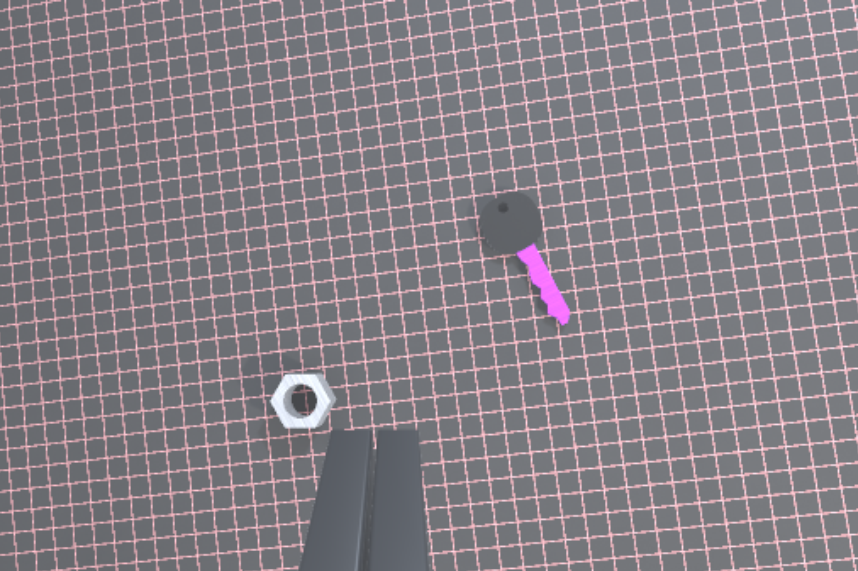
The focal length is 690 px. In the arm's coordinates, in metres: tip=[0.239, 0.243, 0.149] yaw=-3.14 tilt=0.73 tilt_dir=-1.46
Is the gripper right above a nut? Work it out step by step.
Nut: pixel (287, 407)
Spot straight below the gripper: (433, 404)
Offset right in the image ≈ -0.053 m
Offset up in the image ≈ -0.001 m
Image right, in the arm's axes = (cos(yaw), sin(yaw)) = (cos(-3.14), sin(-3.14)) = (-1.000, -0.002)
Image up, in the arm's axes = (-sin(yaw), cos(yaw)) = (0.002, -1.000)
Move = offset right × image right + offset up × image up = -0.053 × (-1.000, -0.002) + (-0.001) × (0.002, -1.000) = (0.053, 0.001) m
Target = tip + move = (0.239, 0.243) + (0.053, 0.001) = (0.292, 0.244) m
Distance to move = √(0.053² + 0.001²) = 0.053 m
Lined up (within 0.02 m)? 0.053 ≥ 0.02, so no
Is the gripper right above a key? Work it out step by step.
Key: pixel (521, 241)
Spot straight below the gripper: (433, 404)
Offset right in the image ≈ 0.032 m
Offset up in the image ≈ 0.060 m
Image right, in the arm's axes = (cos(yaw), sin(yaw)) = (cos(-3.14), sin(-3.14)) = (-1.000, -0.002)
Image up, in the arm's axes = (-sin(yaw), cos(yaw)) = (0.002, -1.000)
Move = offset right × image right + offset up × image up = 0.032 × (-1.000, -0.002) + 0.060 × (0.002, -1.000) = (-0.032, -0.060) m
Target = tip + move = (0.239, 0.243) + (-0.032, -0.060) = (0.207, 0.183) m
Distance to move = √((-0.032)² + (-0.060)²) = 0.068 m
Lined up (within 0.02 m)? 0.068 ≥ 0.02, so no
